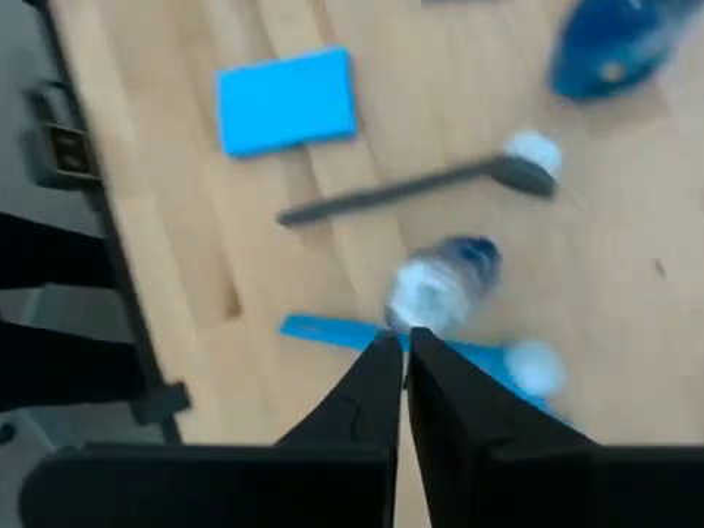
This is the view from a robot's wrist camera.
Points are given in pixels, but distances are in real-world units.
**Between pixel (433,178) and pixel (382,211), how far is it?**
Best guess: 46mm.

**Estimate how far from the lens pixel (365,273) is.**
Estimated at 355mm.

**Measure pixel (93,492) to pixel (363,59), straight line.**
~358mm

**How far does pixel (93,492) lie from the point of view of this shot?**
Around 36mm.

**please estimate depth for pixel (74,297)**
I'd estimate 1314mm.

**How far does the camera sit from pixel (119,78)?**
407mm from the camera.

